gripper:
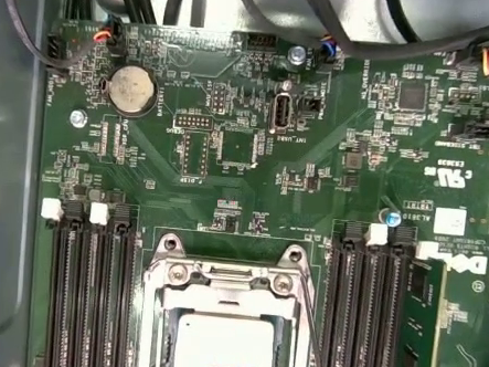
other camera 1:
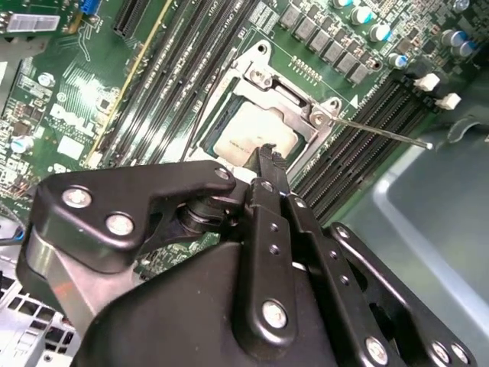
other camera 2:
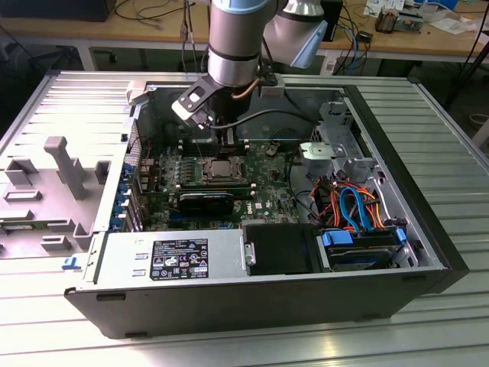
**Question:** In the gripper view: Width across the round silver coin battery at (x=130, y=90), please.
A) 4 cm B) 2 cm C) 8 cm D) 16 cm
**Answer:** B)

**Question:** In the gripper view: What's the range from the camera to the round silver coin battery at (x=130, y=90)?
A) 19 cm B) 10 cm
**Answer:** A)

